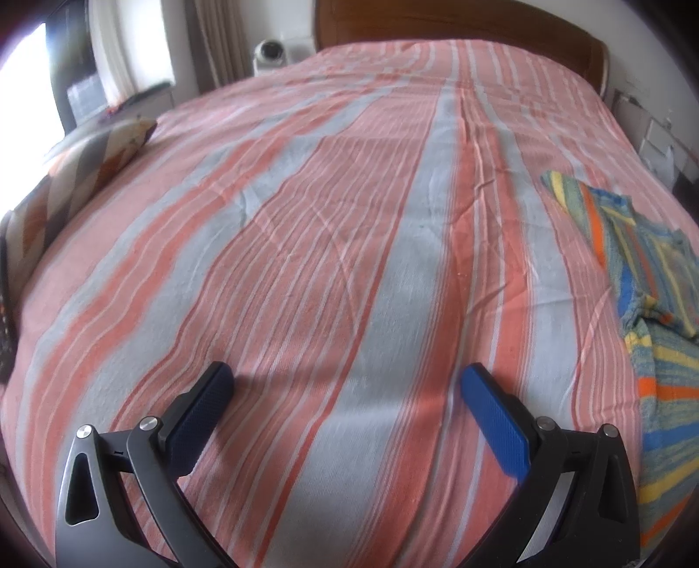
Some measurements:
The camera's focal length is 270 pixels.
Q: Is the spot at (323,446) at a shallower depth than the spot at (441,334)?
A: yes
Q: Tell which is farther away: the spot at (576,256) or the spot at (485,92).
A: spot at (485,92)
Q: I'm wondering how far the spot at (485,92) is from the spot at (533,140). [centimetres] Digits only.
A: 36.2
Q: Can you tell how far the spot at (533,140) is from the camera in centimetres? Digits only.
A: 25.8
